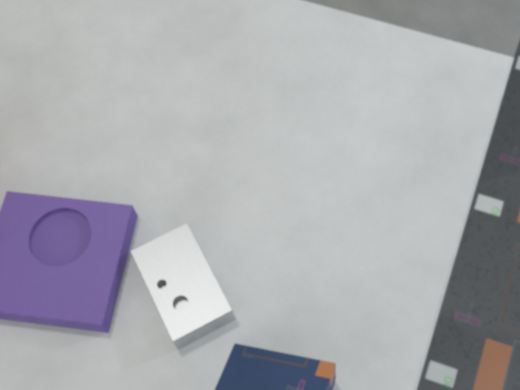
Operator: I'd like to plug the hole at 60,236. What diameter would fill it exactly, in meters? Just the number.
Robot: 0.041
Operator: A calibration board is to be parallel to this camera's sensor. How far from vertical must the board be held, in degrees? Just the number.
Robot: 65
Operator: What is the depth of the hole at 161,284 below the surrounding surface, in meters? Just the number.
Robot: 0.009
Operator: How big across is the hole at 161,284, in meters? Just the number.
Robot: 0.007
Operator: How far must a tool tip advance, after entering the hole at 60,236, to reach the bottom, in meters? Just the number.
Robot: 0.005
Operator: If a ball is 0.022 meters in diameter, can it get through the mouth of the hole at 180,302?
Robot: no
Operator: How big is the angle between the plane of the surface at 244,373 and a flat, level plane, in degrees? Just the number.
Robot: 36
